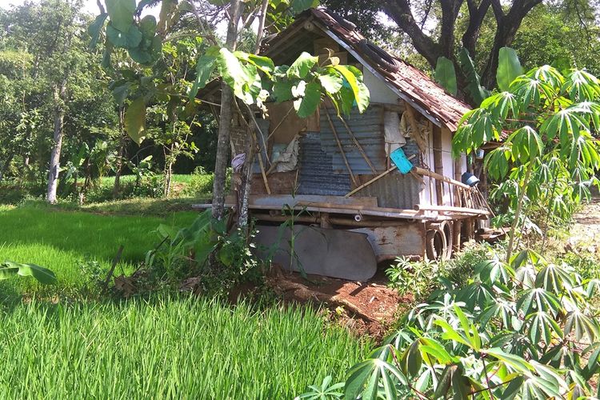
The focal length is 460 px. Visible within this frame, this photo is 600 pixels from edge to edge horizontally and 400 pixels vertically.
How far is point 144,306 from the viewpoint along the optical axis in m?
3.70

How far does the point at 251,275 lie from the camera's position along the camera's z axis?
5117mm

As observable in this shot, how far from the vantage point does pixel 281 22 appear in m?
6.77

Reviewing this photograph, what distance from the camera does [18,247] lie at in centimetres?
664

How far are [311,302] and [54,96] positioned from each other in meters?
15.4

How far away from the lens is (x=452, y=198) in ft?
24.5

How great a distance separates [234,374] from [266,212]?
16.1 ft

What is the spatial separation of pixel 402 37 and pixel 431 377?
1590cm

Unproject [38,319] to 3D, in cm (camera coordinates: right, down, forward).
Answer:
(-168, 77, 298)

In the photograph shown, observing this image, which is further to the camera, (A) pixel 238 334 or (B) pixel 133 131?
(B) pixel 133 131

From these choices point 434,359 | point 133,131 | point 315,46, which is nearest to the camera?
point 434,359

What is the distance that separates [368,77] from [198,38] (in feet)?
15.1

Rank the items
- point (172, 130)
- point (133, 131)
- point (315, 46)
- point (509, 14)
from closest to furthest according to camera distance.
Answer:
point (133, 131) < point (315, 46) < point (509, 14) < point (172, 130)

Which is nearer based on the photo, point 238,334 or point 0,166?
point 238,334

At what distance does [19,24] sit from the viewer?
22.0 metres

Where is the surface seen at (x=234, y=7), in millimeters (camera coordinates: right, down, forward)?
(-747, -2176, 5242)

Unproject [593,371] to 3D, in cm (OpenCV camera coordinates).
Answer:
(112, 66, 177)

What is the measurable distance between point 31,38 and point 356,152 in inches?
656

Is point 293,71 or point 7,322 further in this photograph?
point 293,71

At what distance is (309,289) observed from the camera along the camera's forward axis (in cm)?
547

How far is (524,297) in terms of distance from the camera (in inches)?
76.1

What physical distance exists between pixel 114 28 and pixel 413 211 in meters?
3.92

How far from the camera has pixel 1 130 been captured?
714 inches
